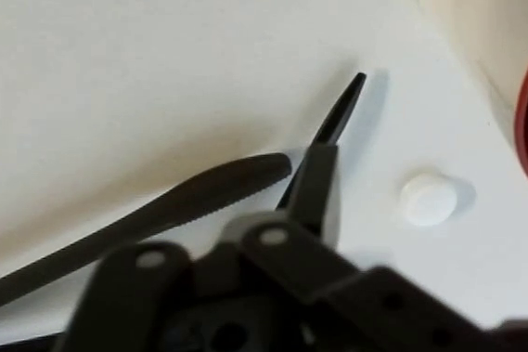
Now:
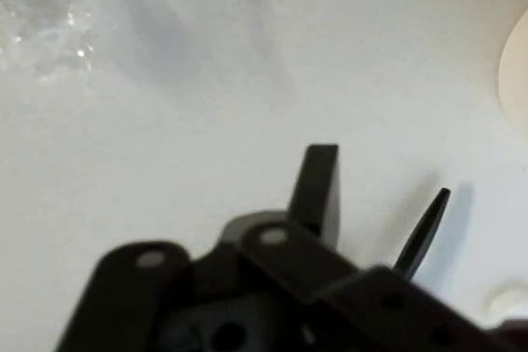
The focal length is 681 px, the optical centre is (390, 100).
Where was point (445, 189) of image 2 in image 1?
[361, 74]
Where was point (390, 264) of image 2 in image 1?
[308, 144]
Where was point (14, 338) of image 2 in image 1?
out of view
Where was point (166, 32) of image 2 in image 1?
out of view
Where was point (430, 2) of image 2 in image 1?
out of view
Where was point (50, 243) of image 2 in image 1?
out of view
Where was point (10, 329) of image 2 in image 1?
out of view
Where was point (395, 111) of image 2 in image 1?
out of view
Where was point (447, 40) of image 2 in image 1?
out of view
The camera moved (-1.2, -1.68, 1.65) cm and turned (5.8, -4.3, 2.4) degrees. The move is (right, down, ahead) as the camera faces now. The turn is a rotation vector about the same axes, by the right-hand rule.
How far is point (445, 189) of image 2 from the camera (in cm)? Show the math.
Match in image 1: (361, 74)
Lens distortion: small
With the camera's turn undone = (361, 74) rotated by (-5.8, 4.3, -2.4) degrees = (413, 143)
Shift in y = 143 - 189 = -46 px
Pixels from centre = 143 - 100 = 43 px
Depth = (focal length * move down - pixels from centre * move ahead) / shift = (681 * (-1.68) - 43 * 1.65) / (-46) = (-1144.08 - 70.95) / (-46) = -1215.03 / (-46) = 26.4 cm
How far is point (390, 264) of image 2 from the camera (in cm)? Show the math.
Match in image 1: (308, 144)
Lens distortion: small
With the camera's turn undone = (308, 144) rotated by (-5.8, 4.3, -2.4) degrees = (362, 216)
Shift in y = 216 - 264 = -48 px
Pixels from centre = 216 - 100 = 116 px
Depth = (focal length * move down - pixels from centre * move ahead) / shift = (681 * (-1.68) - 116 * 1.65) / (-48) = (-1144.08 - 191.4) / (-48) = -1335.48 / (-48) = 27.8 cm
